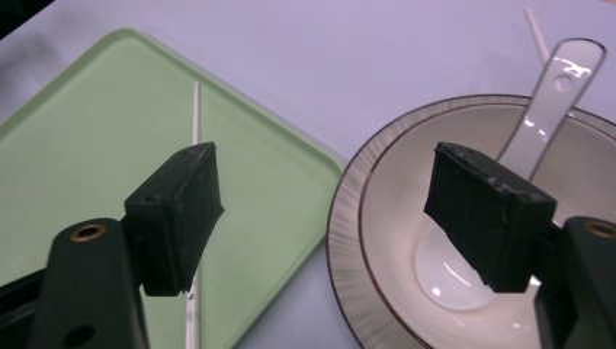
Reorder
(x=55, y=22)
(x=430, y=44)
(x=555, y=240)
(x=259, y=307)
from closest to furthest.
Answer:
(x=555, y=240)
(x=259, y=307)
(x=430, y=44)
(x=55, y=22)

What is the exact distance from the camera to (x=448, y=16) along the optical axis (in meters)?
0.28

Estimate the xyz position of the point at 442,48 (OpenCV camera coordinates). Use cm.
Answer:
(11.4, -10.6, 26.5)

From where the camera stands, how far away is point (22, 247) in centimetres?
28.0

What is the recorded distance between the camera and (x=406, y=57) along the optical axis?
0.27 metres

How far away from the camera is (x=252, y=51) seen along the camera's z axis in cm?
32.5

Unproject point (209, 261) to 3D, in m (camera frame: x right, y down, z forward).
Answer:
(-0.070, 0.063, 0.228)

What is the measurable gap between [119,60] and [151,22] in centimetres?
6.8

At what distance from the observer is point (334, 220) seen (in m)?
0.19

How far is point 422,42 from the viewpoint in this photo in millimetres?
273

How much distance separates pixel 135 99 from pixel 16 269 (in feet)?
0.61

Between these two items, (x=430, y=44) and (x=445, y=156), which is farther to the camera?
(x=430, y=44)

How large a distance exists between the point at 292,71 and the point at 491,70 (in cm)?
16.6

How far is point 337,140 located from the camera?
250mm

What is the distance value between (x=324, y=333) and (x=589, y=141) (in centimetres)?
16.6

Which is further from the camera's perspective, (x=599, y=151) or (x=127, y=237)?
(x=599, y=151)

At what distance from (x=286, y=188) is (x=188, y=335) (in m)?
0.12

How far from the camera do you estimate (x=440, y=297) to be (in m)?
0.16

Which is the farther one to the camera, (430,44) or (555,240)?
(430,44)

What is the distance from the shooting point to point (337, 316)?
0.19m

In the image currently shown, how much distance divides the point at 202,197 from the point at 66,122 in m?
0.35

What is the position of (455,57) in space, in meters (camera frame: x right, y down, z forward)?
(0.121, -0.096, 0.257)

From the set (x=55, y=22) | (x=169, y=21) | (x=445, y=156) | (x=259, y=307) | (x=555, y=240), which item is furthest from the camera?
(x=55, y=22)
